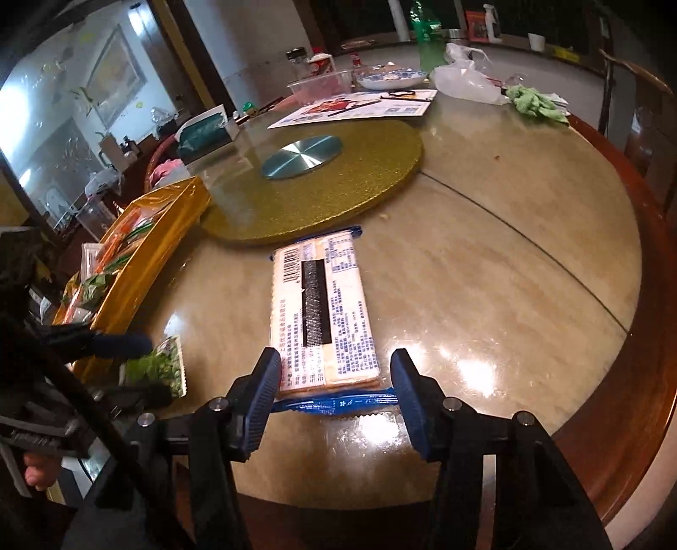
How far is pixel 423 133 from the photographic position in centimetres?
32.1

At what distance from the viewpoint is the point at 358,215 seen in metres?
0.250

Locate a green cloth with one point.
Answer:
[538, 104]

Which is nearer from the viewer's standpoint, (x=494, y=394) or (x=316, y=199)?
(x=494, y=394)

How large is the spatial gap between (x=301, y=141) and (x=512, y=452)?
41.6 centimetres

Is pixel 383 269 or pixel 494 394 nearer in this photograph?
pixel 494 394

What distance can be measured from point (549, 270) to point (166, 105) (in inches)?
78.00

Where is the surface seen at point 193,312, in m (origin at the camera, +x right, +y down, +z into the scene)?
(-0.145, 0.027, 0.239)

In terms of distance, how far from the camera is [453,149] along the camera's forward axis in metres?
0.282

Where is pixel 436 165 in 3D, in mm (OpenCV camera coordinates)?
(119, -144, 269)

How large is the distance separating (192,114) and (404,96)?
159.6cm

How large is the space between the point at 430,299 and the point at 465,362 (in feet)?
0.173

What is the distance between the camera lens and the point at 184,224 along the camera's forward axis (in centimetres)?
26.9

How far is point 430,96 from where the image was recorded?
1.265 ft

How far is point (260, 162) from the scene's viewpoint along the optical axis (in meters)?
0.365

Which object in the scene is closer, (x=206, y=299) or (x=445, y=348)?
(x=445, y=348)

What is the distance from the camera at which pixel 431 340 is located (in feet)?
0.522

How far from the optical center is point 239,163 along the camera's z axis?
40.0 centimetres

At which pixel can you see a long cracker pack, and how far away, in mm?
(326, 313), 136 mm

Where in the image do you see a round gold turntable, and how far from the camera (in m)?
(339,191), 0.254 m
